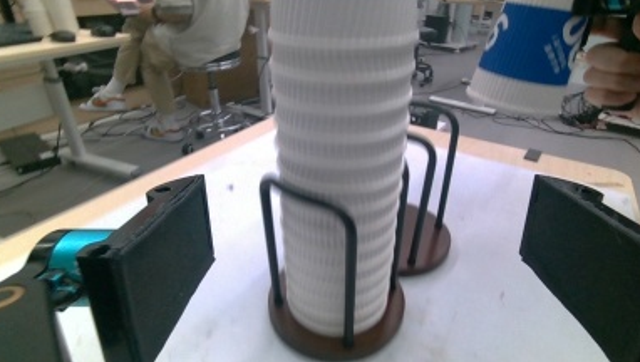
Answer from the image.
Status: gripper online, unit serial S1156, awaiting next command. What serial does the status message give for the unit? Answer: S1156
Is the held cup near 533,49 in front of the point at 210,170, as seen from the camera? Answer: yep
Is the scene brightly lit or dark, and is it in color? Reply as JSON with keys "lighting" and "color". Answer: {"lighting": "bright", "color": true}
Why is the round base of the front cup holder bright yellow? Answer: It isn't yellow; it's dark brown.
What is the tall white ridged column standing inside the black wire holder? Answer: It is a stack of nested white paper cups.
